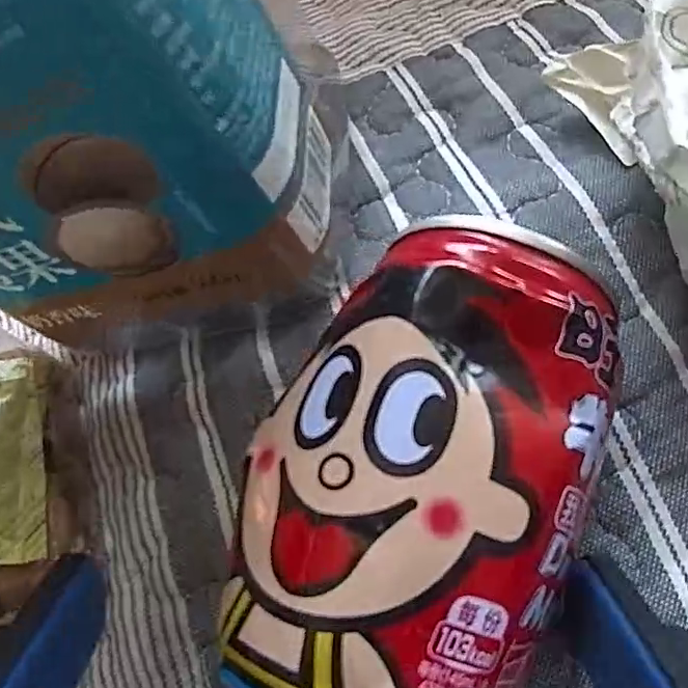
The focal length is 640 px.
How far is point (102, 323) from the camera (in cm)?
15.3
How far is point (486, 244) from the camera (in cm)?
10.1
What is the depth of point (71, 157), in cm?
9.5
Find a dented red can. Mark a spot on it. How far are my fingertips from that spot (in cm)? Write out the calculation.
Where the fingertips would meet: at (330, 558), depth: about 13.1 cm
Dented red can: at (420, 476), depth: about 9.0 cm
Ahead = object depth - fingertip depth = 9.0 - 13.1 = -4.1 cm
Right of the fingertips: about 1.3 cm
Down from the fingertips: about -2.3 cm
Distance = sqrt(ahead^2 + right^2 + down^2) = sqrt((-4.1)^2 + 1.3^2 + (-2.3)^2) = 4.9 cm
